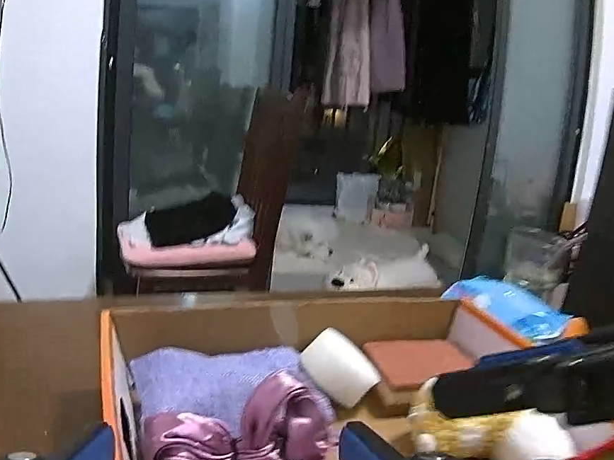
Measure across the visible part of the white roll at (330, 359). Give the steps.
True size ≈ 6.0 cm
Edges: (312, 340), (365, 395)
Apparent size = √((365 - 312)² + (395 - 340)²) = 76 px
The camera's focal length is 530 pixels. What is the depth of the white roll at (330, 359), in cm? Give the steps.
Depth = focal length × true size / apparent size = 530 × 6.0 / 76 = 41.8 cm
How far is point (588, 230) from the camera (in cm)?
58.1
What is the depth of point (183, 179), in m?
1.994
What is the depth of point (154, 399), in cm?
34.8
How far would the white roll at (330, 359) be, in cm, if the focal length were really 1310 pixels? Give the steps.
Depth = focal length × true size / apparent size = 1310 × 6.0 / 76 = 103.4 cm
